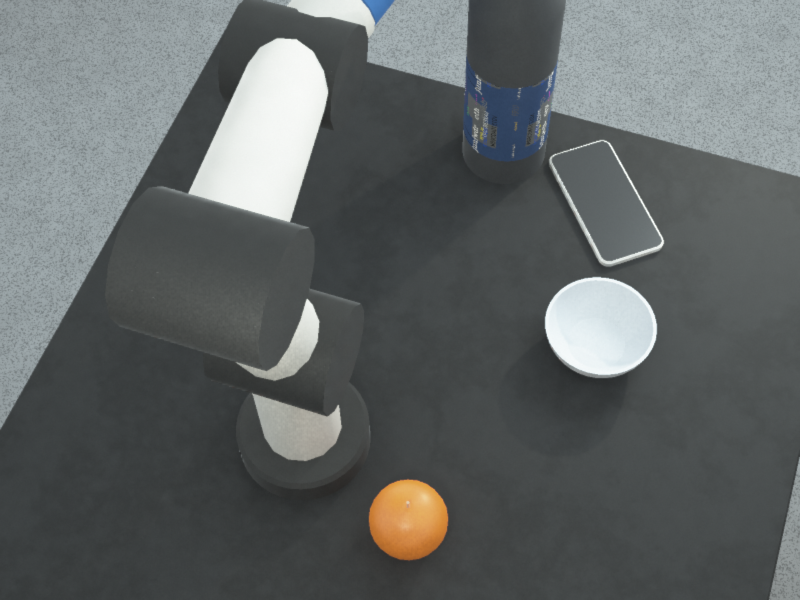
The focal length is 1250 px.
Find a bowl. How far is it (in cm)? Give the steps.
Pixel: (600, 327)
Endpoints: (562, 289), (637, 364)
Apparent span = sqrt((637 - 562)^2 + (364 - 289)^2) = 106 px
Actual span ≈ 10.2 cm
Distance = focal length * actual span / apparent span = 1250 * 10.2 / 106 = 120.3 cm
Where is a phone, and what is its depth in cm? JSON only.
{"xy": [605, 203], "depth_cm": 128.3}
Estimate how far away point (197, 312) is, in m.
0.74
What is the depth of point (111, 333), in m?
1.23
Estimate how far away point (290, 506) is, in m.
1.13
